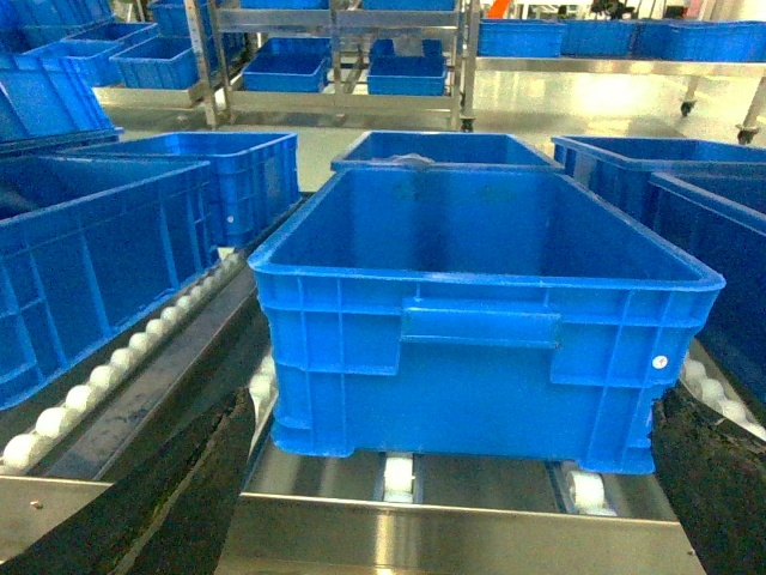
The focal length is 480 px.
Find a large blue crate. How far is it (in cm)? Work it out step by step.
Pixel: (487, 312)
Opposite edges: (261, 304), (698, 329)
Size in pixels = √((698 - 261)² + (329 - 304)²) = 438 px
True size ≈ 29.8 cm
Distance from the camera = focal length · true size / size in pixels = 480 · 29.8 / 438 = 32.7 cm
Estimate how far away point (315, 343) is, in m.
0.341
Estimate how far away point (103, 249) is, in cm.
52.5
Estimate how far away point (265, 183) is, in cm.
92.0
